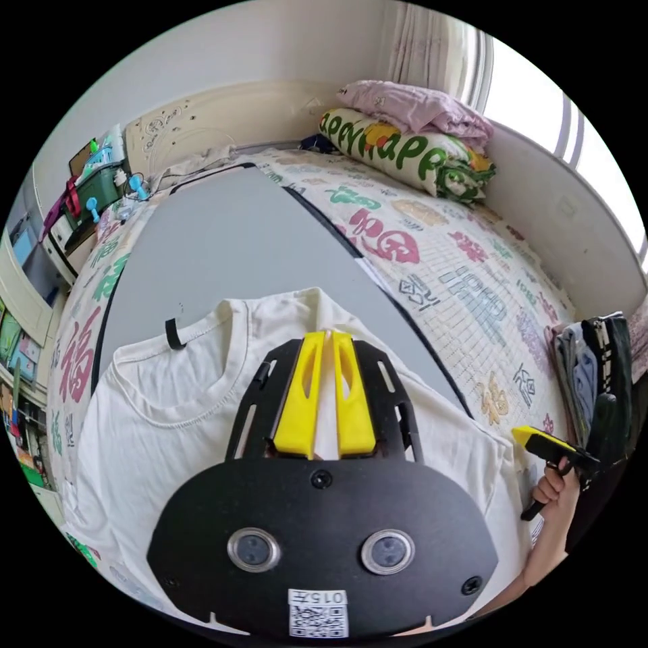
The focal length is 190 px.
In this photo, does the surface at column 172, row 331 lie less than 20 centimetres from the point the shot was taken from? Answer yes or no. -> no
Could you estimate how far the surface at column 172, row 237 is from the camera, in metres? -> 0.513 metres.
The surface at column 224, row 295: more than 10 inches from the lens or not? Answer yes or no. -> yes
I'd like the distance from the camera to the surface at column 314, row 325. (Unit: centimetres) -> 33.4 centimetres.
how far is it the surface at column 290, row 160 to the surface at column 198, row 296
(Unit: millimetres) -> Close to 1463 millimetres.
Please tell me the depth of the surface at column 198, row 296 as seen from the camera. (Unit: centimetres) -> About 37.2 centimetres.
